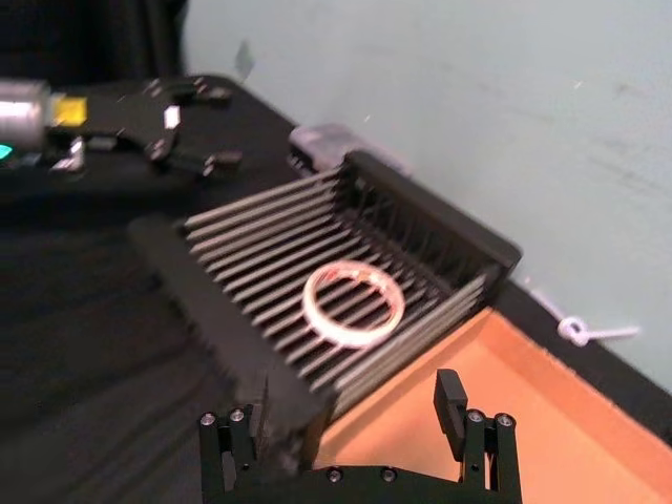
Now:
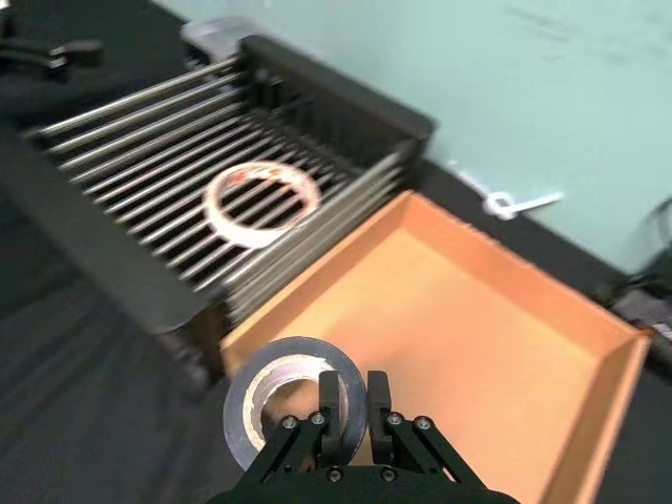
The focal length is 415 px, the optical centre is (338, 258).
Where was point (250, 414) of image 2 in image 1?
out of view
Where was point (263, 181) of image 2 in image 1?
[352, 280]
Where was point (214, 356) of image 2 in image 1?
[311, 450]
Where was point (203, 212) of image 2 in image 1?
[300, 303]
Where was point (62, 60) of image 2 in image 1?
[210, 167]
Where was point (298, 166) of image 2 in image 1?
[384, 269]
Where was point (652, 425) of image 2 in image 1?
out of view
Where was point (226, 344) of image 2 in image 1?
[323, 441]
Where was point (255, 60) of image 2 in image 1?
[356, 171]
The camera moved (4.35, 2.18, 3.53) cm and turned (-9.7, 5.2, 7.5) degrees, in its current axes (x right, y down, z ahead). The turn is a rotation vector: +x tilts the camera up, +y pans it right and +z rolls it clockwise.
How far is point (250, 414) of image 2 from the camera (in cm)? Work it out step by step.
Same point in image 1: out of view, so can't triangulate
Estimated depth ≈ 17.5 cm
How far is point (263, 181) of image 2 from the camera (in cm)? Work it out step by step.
Same point in image 1: (352, 280)
Lens distortion: small
Without the rotation = (352, 280) rotated by (9.7, -5.2, -7.5) degrees = (312, 210)
Shift in x = 312 - 263 = 49 px
Pixels from centre = 312 - 338 = -26 px
Depth = (focal length · move right - pixels from centre · move ahead) / shift = (415 · 4.35 - (-26) · 3.53) / 49 = (1805.25 - (-91.78)) / 49 = 1897.03 / 49 = 38.7 cm
